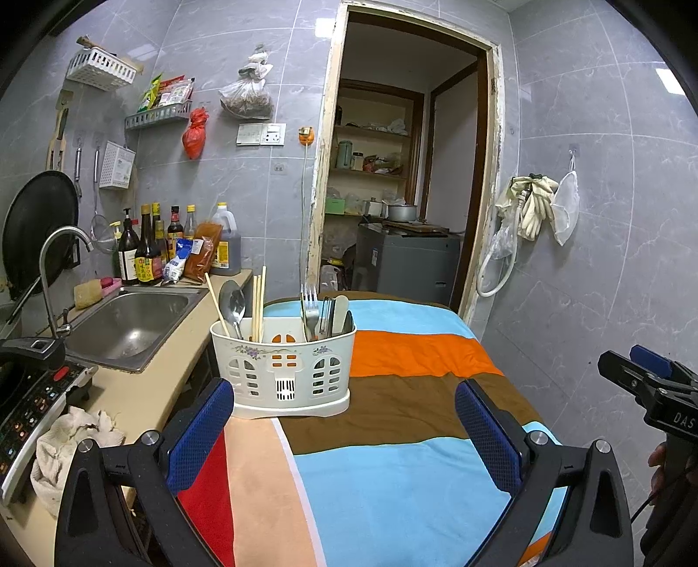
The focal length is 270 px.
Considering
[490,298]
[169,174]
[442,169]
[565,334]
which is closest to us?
[565,334]

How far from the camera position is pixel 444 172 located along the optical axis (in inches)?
64.99

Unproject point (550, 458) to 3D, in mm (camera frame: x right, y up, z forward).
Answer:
(60, -45, 51)

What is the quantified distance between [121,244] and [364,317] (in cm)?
82.6

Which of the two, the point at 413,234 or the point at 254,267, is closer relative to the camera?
the point at 254,267

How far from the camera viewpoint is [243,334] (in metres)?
0.349

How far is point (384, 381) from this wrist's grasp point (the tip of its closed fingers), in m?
0.333

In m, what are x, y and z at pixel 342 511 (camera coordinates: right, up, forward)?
(-0.003, -0.213, 0.215)

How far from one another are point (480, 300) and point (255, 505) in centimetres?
119.6

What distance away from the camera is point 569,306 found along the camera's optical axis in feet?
2.244

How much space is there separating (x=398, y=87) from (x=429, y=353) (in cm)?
229.2

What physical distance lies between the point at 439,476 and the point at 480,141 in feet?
4.194

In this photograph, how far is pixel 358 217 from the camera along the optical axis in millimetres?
2204

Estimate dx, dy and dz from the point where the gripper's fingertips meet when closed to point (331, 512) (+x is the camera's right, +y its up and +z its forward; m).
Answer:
(-0.014, -0.179, 0.083)

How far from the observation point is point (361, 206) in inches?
85.50

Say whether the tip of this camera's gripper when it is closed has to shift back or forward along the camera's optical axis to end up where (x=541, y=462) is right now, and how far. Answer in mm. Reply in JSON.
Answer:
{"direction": "back", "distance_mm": 80}

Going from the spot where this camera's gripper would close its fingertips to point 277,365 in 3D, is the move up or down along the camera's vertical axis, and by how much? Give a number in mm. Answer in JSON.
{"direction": "down", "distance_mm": 39}

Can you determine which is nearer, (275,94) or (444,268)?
(275,94)

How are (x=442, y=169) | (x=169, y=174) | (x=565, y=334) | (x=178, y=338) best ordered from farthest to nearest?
(x=442, y=169) > (x=169, y=174) > (x=565, y=334) > (x=178, y=338)

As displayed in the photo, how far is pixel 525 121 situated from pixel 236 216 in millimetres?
1291

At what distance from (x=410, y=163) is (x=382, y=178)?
289mm

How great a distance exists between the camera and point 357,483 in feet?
0.825

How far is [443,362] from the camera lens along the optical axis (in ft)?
1.679

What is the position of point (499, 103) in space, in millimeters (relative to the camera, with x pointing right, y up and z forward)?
(679, 880, 779)

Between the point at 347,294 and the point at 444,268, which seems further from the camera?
the point at 444,268

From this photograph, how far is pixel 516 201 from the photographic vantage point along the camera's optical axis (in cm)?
83.3

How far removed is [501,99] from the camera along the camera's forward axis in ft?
2.530
